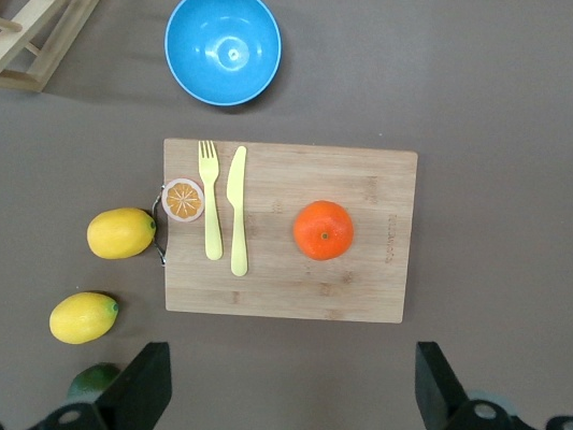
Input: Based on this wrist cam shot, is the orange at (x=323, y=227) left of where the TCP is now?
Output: no
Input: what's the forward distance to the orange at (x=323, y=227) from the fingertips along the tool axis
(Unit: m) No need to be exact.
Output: about 0.33 m
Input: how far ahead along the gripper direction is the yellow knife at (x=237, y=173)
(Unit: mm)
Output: about 382 mm
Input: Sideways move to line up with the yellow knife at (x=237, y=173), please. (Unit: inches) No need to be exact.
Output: left by 4 in
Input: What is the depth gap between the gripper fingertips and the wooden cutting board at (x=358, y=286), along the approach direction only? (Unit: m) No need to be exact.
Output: about 0.40 m
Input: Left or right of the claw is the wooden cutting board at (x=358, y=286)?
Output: right
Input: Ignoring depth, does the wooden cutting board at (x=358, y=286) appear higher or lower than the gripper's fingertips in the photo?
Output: higher
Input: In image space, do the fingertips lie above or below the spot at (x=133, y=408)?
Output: above
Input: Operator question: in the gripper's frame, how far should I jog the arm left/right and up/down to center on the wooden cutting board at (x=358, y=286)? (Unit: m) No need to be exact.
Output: right by 0.06 m / down by 0.10 m
